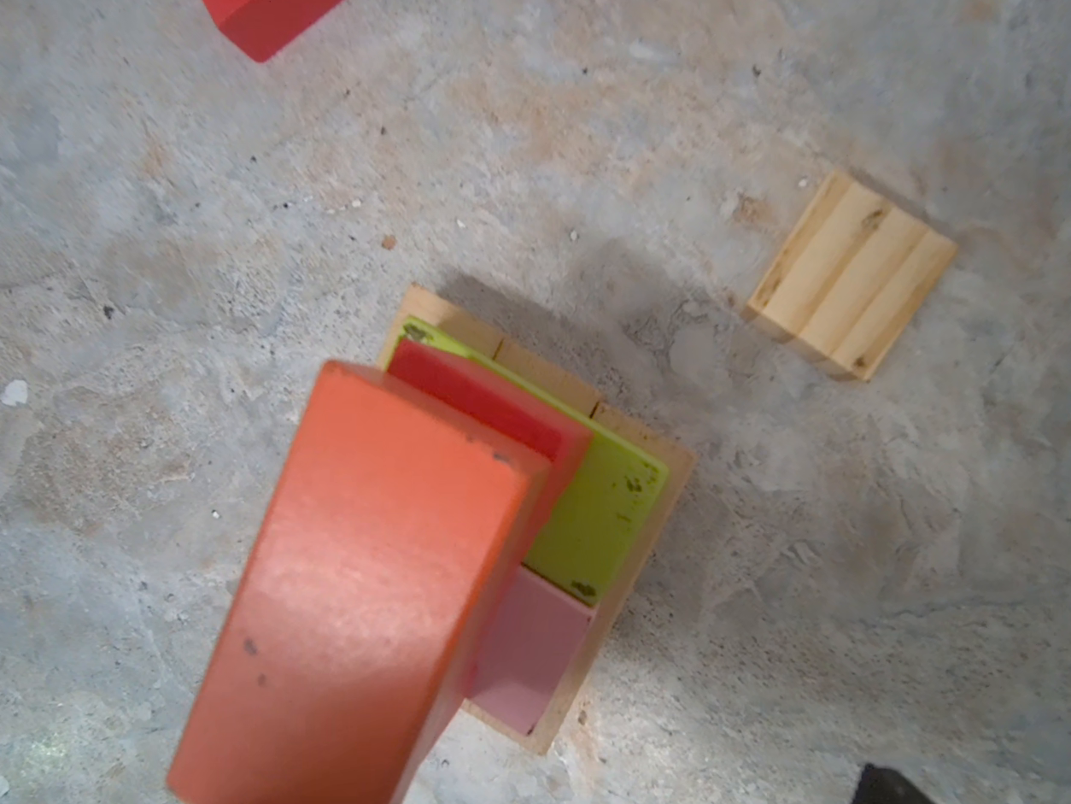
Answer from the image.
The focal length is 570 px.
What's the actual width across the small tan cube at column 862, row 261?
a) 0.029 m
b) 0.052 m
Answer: a) 0.029 m
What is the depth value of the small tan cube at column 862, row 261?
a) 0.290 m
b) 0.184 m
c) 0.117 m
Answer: c) 0.117 m
